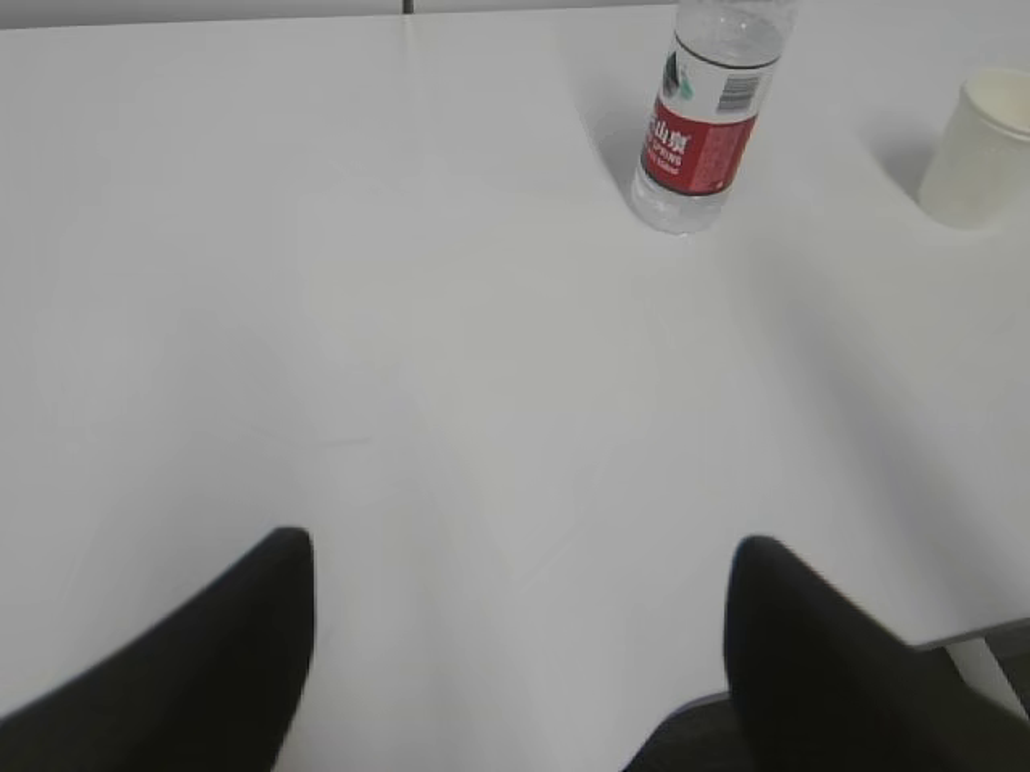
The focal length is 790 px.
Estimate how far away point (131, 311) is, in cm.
42.3
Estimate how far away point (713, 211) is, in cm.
48.7
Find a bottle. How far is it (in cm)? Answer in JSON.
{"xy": [728, 41], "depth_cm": 38.7}
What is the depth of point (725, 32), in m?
0.384
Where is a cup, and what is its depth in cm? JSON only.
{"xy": [977, 172], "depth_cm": 49.0}
